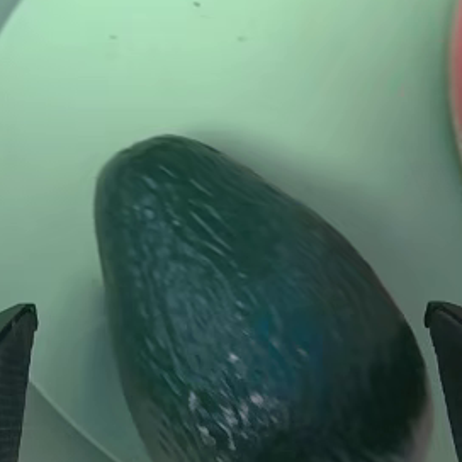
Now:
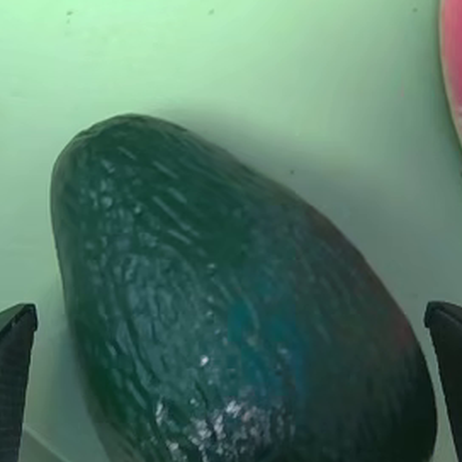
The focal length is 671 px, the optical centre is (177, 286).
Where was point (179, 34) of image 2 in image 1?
[211, 60]
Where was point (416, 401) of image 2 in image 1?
[417, 399]
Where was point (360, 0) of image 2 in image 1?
[378, 34]
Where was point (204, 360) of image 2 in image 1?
[233, 358]
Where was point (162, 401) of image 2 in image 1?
[195, 391]
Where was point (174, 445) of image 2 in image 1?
[204, 430]
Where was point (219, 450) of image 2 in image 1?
[244, 435]
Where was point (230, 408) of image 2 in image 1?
[254, 399]
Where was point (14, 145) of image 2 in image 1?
[60, 156]
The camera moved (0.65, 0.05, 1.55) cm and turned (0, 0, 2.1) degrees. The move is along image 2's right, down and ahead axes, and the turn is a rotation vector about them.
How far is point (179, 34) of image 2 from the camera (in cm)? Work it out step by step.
Same point in image 1: (211, 60)
Lens distortion: small
Corrected for the turn = (211, 60) rotated by (0, 0, -2.1) degrees = (203, 59)
Disparity in y = 59 - 34 = 25 px
Pixels from centre = 59 - 286 = -227 px
Depth = (focal length * move down - pixels from centre * move ahead) / disparity = (671 * 0.05 - (-227) * 1.55) / 25 = (33.55 - (-351.85)) / 25 = 385.4 / 25 = 15.4 cm
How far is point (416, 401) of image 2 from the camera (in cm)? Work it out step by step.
Same point in image 1: (417, 399)
Lens distortion: small
Corrected for the turn = (417, 399) rotated by (0, 0, -2.1) degrees = (421, 390)
Disparity in y = 390 - 401 = -11 px
Pixels from centre = 390 - 286 = 104 px
Depth = (focal length * move down - pixels from centre * move ahead) / disparity = (671 * 0.05 - 104 * 1.55) / (-11) = (33.55 - 161.2) / (-11) = -127.65 / (-11) = 11.6 cm
